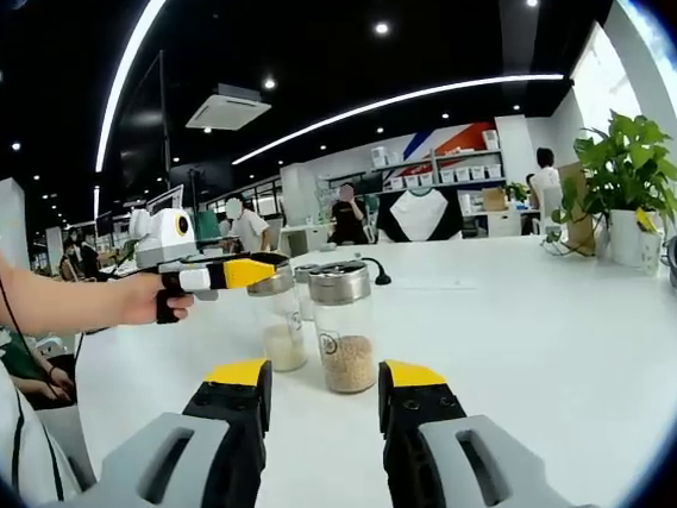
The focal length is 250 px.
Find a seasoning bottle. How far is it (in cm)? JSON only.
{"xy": [339, 286], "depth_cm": 19.4}
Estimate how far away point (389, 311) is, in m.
0.40
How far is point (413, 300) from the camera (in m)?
0.42
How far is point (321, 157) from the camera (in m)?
5.77
